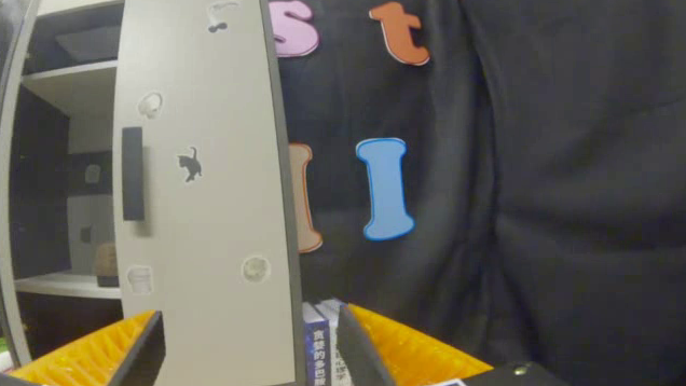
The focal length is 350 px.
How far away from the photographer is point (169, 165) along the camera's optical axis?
461 mm

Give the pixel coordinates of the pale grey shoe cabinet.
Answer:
(202, 206)

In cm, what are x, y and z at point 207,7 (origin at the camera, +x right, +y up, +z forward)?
(-22.8, 39.2, 51.5)

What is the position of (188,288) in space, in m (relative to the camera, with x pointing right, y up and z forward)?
(-0.218, -0.164, 0.452)

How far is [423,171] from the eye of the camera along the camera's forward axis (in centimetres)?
100.2

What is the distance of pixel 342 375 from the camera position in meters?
0.523

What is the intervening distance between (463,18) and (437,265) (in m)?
1.005

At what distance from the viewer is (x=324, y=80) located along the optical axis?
0.917 metres

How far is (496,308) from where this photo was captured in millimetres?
1004

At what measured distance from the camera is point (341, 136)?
0.924m

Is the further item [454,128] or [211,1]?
[454,128]

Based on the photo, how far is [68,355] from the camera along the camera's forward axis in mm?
78

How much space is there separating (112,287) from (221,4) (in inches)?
23.81

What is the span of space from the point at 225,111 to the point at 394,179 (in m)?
0.578

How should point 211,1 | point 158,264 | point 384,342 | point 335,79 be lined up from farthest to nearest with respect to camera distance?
point 335,79, point 211,1, point 158,264, point 384,342

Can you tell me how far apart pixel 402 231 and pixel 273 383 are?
0.603m

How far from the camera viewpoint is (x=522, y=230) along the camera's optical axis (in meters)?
0.967

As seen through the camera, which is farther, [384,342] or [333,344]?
[333,344]
